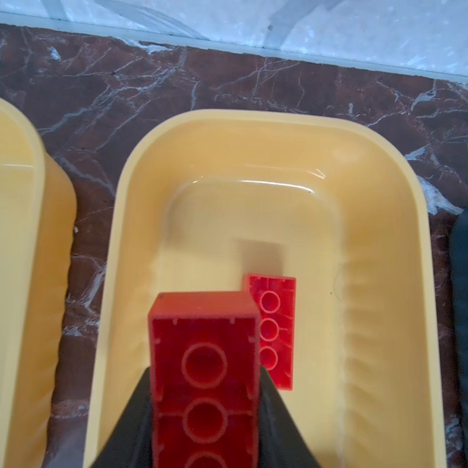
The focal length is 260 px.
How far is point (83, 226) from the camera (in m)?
0.20
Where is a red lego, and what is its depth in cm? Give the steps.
Location: (203, 325)
Edges: (150, 379), (258, 379)
Apparent span = 258 - 150 = 108 px
Actual span: about 2.7 cm
Depth = focal length * actual span / apparent span = 260 * 2.7 / 108 = 6.5 cm
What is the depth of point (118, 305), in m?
0.14
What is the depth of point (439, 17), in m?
0.21
